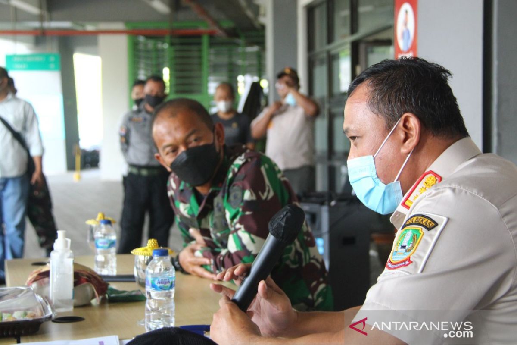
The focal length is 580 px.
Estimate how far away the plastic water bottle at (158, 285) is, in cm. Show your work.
Opposite edges: (160, 248), (159, 328)
Actual size ≈ 22.6 cm
Size in the image = √((160 − 159)² + (328 − 248)²) = 80 px
Depth = focal length × actual size / size in the image = 580 × 22.6 / 80 = 163.8 cm
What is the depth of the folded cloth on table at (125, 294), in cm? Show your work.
Opposite edges: (105, 293), (145, 298)
Actual size ≈ 12.4 cm
Size in the image = √((145 − 105)² + (298 − 293)²) = 40 px
Depth = focal length × actual size / size in the image = 580 × 12.4 / 40 = 179.8 cm
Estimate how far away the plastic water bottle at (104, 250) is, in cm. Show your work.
Opposite edges: (105, 219), (105, 275)
Actual size ≈ 22.9 cm
Size in the image = 275 − 219 = 56 px
Depth = focal length × actual size / size in the image = 580 × 22.9 / 56 = 237.2 cm
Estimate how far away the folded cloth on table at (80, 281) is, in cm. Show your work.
Opposite edges: (33, 271), (105, 296)
Actual size ≈ 23.1 cm
Size in the image = √((105 − 33)² + (296 − 271)²) = 76 px
Depth = focal length × actual size / size in the image = 580 × 23.1 / 76 = 176.3 cm
